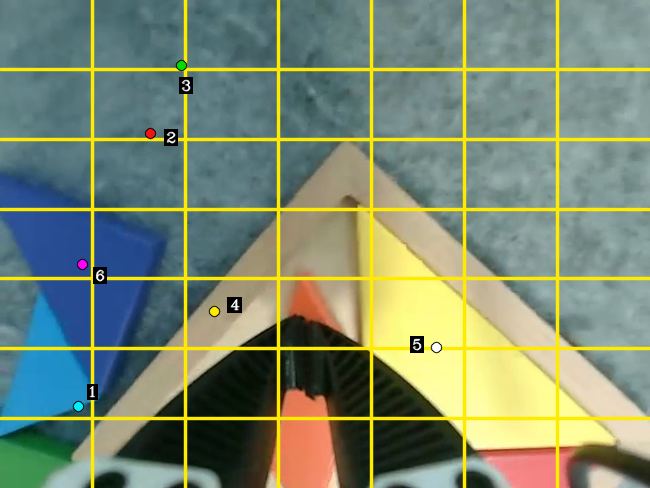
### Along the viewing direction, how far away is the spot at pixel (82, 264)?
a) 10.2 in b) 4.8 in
b

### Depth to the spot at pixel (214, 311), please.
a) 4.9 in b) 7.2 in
a

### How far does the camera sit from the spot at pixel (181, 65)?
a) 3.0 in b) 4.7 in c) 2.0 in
b

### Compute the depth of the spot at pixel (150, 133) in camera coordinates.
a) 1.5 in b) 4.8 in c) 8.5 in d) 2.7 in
b

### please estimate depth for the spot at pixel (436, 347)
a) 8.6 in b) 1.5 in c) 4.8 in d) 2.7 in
c

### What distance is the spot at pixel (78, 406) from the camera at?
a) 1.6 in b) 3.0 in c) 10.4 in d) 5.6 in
d

